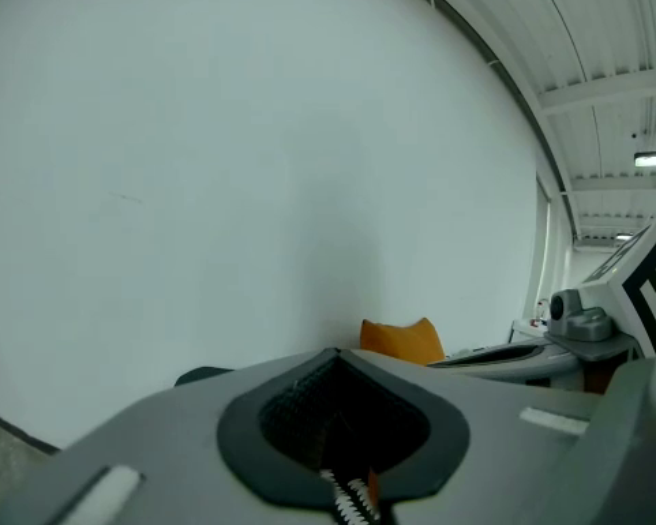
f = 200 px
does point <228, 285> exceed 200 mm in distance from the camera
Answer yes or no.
yes
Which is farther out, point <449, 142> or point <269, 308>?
point <449, 142>
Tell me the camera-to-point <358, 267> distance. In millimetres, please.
587 mm
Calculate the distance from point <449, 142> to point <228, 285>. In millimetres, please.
979 mm
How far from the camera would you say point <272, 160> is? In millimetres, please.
458 mm
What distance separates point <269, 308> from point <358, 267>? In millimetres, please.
267 mm
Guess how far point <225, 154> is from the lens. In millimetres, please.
413 mm
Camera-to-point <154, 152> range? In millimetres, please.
346 mm
